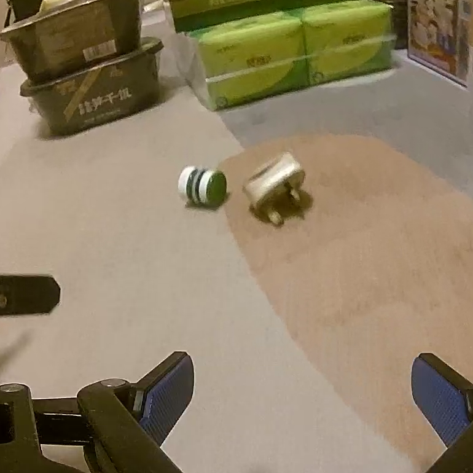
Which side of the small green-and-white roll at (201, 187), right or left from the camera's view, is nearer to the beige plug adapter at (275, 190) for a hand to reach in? right
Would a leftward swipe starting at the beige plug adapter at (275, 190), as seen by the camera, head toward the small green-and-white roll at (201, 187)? yes
